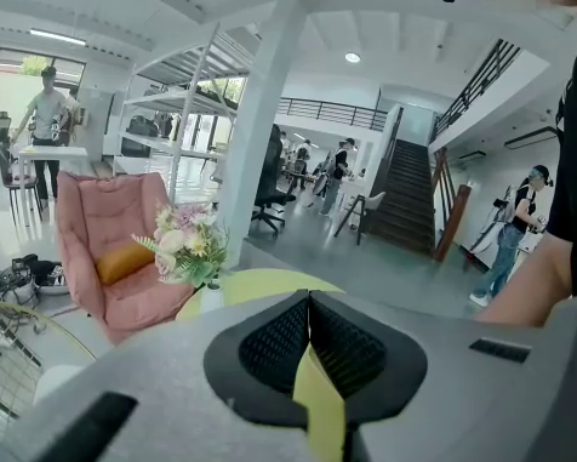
Is it the case that the spot at x=291, y=44 is closer to the camera than the spot at x=318, y=251?
Yes
Is it the case that the spot at x=380, y=255 is closer to the camera than the spot at x=420, y=187?
Yes
Is it the case that the spot at x=370, y=234 is closer to the camera than the spot at x=424, y=57?
Yes
Please report the distance between the lens and the spot at x=456, y=142. In meters, please.
2.76 m
How distant is the spot at x=424, y=57 from the spot at x=370, y=234? In meters, please.
7.23 m
